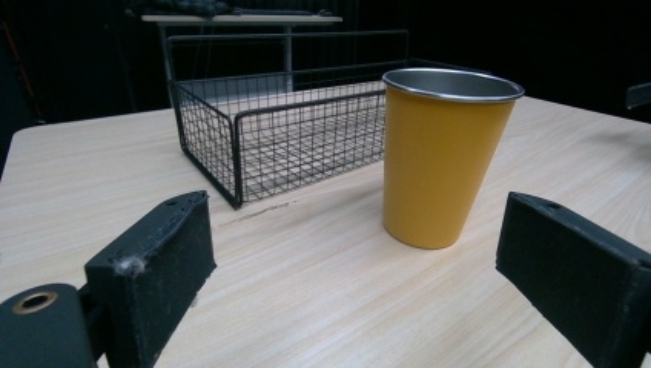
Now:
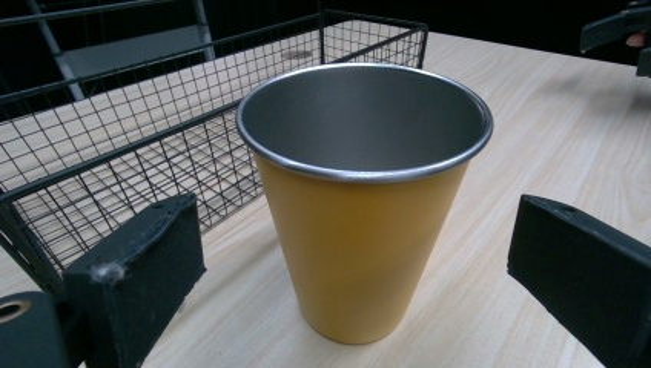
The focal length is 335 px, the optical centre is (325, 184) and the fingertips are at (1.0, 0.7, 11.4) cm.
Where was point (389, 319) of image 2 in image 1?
[444, 237]
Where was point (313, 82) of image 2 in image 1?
[418, 78]
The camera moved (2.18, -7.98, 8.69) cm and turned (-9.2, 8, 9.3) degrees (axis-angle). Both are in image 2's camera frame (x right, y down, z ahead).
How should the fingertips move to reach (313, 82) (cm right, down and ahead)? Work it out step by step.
In image 1: (418, 78)
Lens distortion: small
Corrected for the turn = (418, 78) rotated by (9.2, -8, -9.3) degrees = (351, 8)
Shift in y = 8 - 82 = -74 px
Pixels from centre = 8 - 184 = -176 px
Depth = (focal length * move down - pixels from centre * move ahead) / shift = (335 * (-7.98) - (-176) * 8.69) / (-74) = (-2673.3 - (-1529.44)) / (-74) = -1143.86 / (-74) = 15.5 cm
Right of the camera = (x - centre x) * depth / focal length = (313 - 325) * 15.5 / 335 = -0.6 cm
Down from the camera = (y - centre y) * depth / focal length = (82 - 184) * 15.5 / 335 = -4.7 cm
From the fingertips = (right, down, depth) - fingertips = (-0.6, -4.7, 15.5) - (1.0, 0.7, 11.4) = (-1.6, -5.4, 4.1) cm
Is that point where the fingertips would close? no
